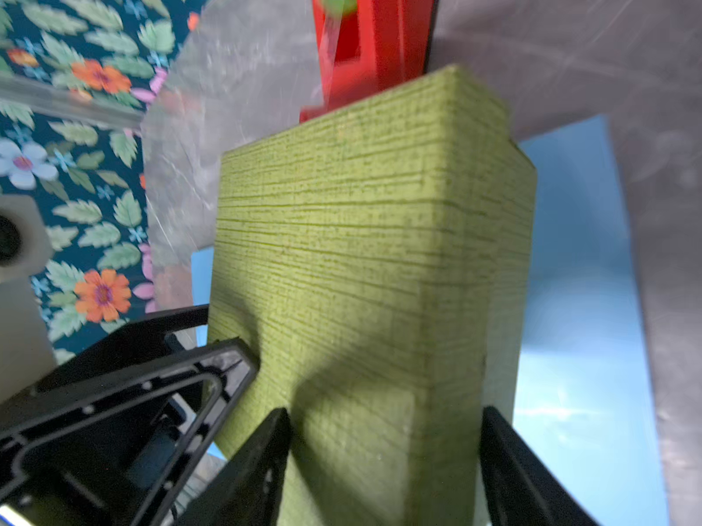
* **point 424,414 depth:** 5.9cm
* **camera depth of point 279,488:** 9.1cm
* **range to point 689,155:** 11.2cm
* **camera proximity point 404,427 vs point 556,372:** point 404,427
* **real distance point 404,427 to point 279,488:** 5.3cm
* **real distance point 689,155 to point 571,104:** 5.6cm
* **point 526,61 depth from viewpoint:** 15.6cm
